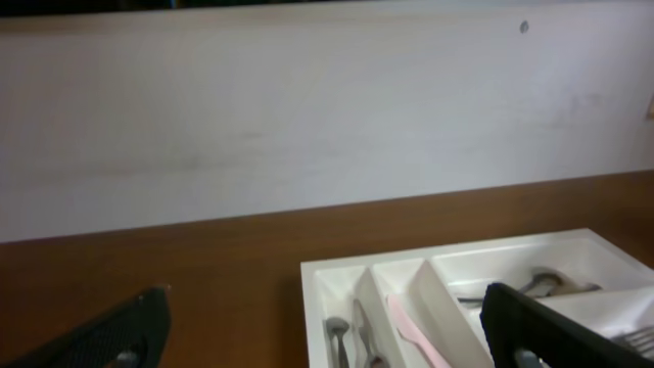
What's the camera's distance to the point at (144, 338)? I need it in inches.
3.3 in or so.
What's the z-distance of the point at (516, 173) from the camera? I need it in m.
0.744 m from the camera.
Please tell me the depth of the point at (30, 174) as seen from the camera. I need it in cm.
Its depth is about 58.1 cm.
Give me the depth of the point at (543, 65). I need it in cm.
I'd estimate 65.8 cm.
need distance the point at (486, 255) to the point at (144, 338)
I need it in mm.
Somewhere around 475 mm.
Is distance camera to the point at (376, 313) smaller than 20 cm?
No
